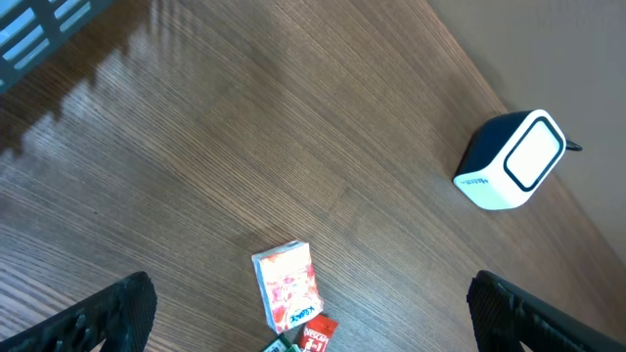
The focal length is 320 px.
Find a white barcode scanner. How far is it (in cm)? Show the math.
Position in the image: (518, 145)
Edge pixels: (481, 127), (537, 186)
Size in pixels = √((537 - 481)² + (186 - 127)²) = 81 px
Real size ≈ 10.6 cm
Distance from the camera = focal length · real size / size in pixels = 320 · 10.6 / 81 = 41.9 cm
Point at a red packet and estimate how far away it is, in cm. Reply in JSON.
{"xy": [320, 327], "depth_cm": 33.6}
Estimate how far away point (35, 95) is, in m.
0.238
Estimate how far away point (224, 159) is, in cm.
30.1
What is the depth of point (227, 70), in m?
0.305
